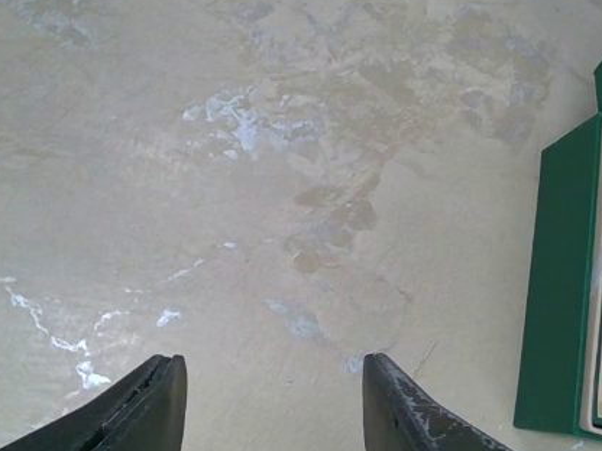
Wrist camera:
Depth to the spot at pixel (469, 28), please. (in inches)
Around 15.9in

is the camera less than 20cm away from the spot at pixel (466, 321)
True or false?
False

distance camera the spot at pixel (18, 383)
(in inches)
Around 12.1in

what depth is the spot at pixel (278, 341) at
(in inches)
Around 13.2in

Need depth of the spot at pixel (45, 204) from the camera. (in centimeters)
Around 33.3cm

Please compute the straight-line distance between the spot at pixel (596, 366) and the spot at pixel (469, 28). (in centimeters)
Around 22.5cm

